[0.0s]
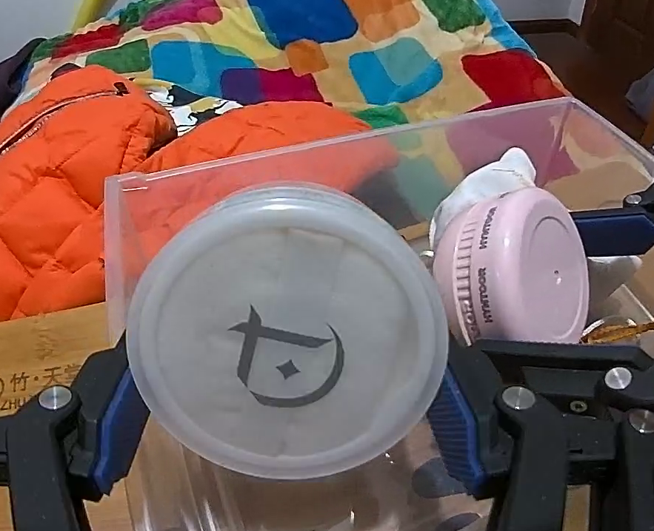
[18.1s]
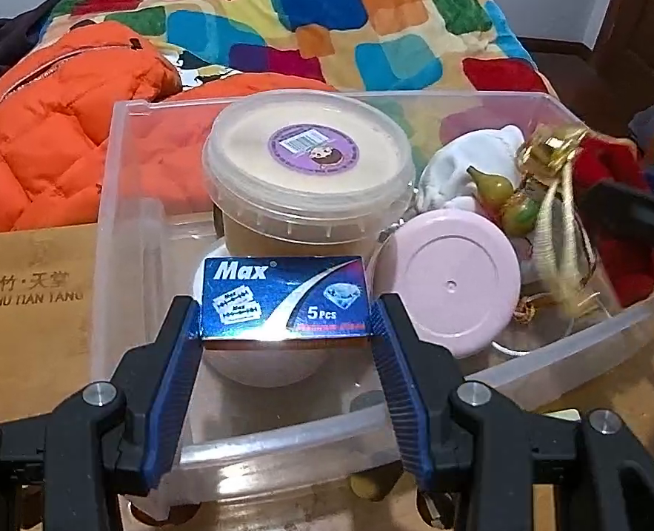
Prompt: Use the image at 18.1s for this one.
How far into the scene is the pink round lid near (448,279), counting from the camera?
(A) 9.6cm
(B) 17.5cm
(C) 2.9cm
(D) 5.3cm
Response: (B) 17.5cm

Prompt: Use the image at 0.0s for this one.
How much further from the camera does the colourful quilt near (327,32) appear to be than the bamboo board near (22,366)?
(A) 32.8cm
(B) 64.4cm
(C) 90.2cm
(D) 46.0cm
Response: (D) 46.0cm

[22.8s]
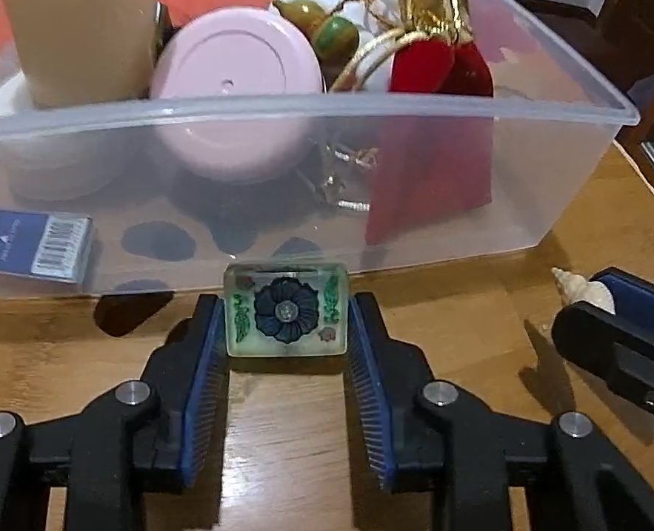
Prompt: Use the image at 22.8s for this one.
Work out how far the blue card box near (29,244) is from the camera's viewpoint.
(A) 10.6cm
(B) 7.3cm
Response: (A) 10.6cm

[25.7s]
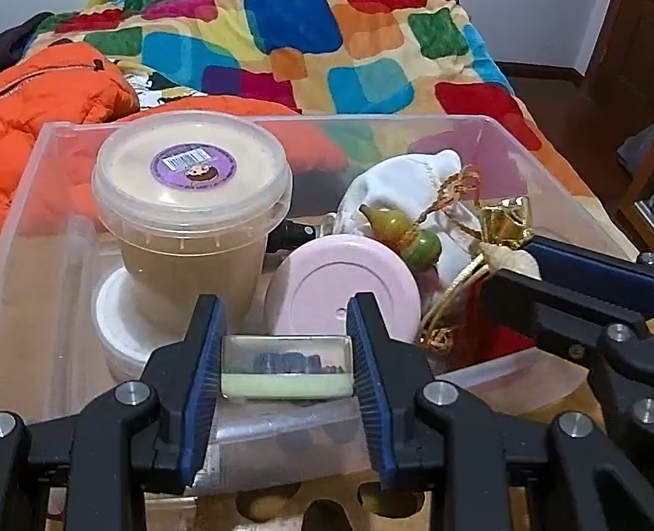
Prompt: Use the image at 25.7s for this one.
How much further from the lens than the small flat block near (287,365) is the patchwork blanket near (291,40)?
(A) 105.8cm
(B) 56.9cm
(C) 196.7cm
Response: (B) 56.9cm

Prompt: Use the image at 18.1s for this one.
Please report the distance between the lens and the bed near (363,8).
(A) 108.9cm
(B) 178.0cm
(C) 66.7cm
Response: (C) 66.7cm

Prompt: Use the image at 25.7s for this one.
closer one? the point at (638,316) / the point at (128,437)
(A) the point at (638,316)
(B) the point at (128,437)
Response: (B) the point at (128,437)

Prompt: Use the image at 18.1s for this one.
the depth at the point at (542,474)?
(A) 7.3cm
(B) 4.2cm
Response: (A) 7.3cm

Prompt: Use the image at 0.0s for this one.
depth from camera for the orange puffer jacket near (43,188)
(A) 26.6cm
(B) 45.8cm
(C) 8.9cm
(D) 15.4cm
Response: (A) 26.6cm

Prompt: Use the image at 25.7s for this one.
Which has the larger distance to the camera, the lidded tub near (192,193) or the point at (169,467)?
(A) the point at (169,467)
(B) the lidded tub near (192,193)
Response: (B) the lidded tub near (192,193)

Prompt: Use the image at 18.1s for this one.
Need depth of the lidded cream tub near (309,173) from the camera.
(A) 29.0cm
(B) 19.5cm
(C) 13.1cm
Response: (C) 13.1cm

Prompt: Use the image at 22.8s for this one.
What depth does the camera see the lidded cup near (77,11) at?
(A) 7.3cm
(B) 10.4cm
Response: (B) 10.4cm

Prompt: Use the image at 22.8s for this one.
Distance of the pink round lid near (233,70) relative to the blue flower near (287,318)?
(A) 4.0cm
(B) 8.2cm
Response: (B) 8.2cm

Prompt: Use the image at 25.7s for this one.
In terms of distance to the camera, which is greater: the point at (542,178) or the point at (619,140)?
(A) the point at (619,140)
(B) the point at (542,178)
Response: (A) the point at (619,140)

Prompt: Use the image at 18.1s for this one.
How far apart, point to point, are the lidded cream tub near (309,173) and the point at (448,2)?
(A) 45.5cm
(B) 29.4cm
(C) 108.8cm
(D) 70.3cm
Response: (D) 70.3cm

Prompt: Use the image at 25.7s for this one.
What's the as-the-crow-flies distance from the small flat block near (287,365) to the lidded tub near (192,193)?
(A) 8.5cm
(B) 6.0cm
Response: (B) 6.0cm

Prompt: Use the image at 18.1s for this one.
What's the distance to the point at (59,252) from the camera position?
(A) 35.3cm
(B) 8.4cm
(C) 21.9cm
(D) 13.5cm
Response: (C) 21.9cm

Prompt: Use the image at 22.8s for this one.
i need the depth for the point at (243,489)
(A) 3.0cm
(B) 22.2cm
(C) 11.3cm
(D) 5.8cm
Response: (C) 11.3cm

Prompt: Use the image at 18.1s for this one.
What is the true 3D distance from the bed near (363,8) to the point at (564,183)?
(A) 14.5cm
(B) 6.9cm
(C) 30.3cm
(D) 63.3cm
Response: (D) 63.3cm

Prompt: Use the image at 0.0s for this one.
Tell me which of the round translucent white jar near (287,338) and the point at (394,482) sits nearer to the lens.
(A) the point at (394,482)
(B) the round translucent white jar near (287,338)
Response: (B) the round translucent white jar near (287,338)

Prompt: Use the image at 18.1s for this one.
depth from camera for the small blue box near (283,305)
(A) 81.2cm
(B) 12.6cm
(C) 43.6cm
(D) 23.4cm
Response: (B) 12.6cm

